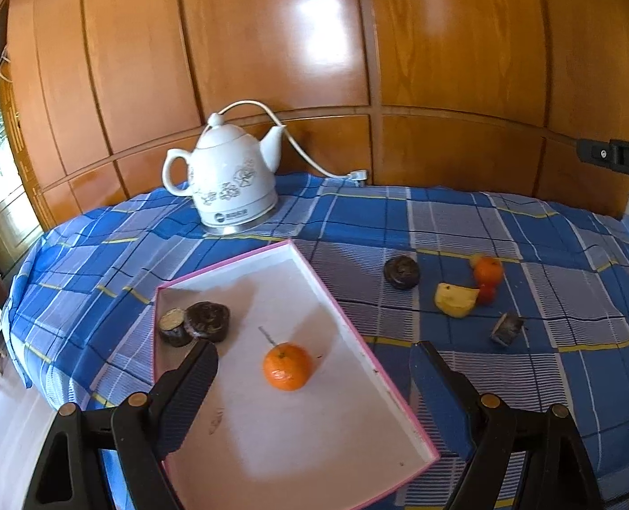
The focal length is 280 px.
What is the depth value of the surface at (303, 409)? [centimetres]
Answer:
The estimated depth of the surface at (303, 409) from the camera is 20.1 centimetres.
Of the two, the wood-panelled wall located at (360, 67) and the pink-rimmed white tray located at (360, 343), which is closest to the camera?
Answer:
Of the wood-panelled wall located at (360, 67) and the pink-rimmed white tray located at (360, 343), the camera is closer to the pink-rimmed white tray.
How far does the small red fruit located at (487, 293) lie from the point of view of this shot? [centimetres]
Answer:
From the viewpoint of this photo, the small red fruit located at (487, 293) is 26.5 centimetres away.
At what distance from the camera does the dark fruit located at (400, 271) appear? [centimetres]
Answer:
From the lens, the dark fruit located at (400, 271) is about 30.0 centimetres away.
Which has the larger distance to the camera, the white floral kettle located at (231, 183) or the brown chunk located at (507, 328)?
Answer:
Of the two, the white floral kettle located at (231, 183) and the brown chunk located at (507, 328), the farther is the white floral kettle.
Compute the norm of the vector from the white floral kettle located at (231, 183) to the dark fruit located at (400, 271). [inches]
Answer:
As the crow flies, the white floral kettle located at (231, 183) to the dark fruit located at (400, 271) is 11.0 inches.
